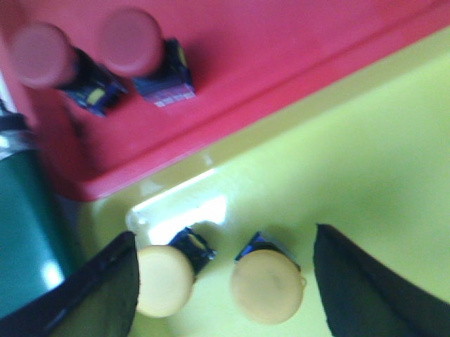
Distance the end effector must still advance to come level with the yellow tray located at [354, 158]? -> 0.141 m.
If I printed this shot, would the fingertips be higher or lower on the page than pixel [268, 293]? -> Higher.
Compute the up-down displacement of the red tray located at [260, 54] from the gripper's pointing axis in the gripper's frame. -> Up 0.054 m.
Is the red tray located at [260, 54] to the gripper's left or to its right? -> Right.
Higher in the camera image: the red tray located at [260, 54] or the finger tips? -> The red tray located at [260, 54].
